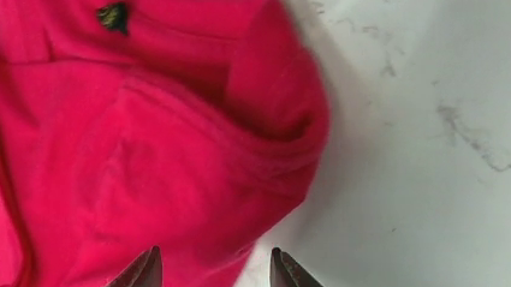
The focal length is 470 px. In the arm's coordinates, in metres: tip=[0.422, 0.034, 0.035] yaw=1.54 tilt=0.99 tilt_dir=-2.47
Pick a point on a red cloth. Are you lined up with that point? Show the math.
Red cloth: pixel (75, 145)
Spot straight below the gripper: (236, 254)
Gap right in the picture ≈ -0.102 m
Gap up in the picture ≈ 0.032 m
Picture right, in the arm's axes = (cos(yaw), sin(yaw)) = (cos(1.54), sin(1.54)) = (0.031, 1.000)
Picture up, in the arm's axes = (-sin(yaw), cos(yaw)) = (-1.000, 0.031)
Move = gap right * picture right + gap up * picture up = -0.102 * (0.031, 1.000) + 0.032 * (-1.000, 0.031) = (-0.035, -0.101) m
New position = tip + move = (0.422, 0.034) + (-0.035, -0.101) = (0.387, -0.067) m
Distance to move = sqrt((-0.035)^2 + (-0.101)^2) = 0.107 m
Lined up (within 0.02 m)? 0.107 >= 0.02, so no
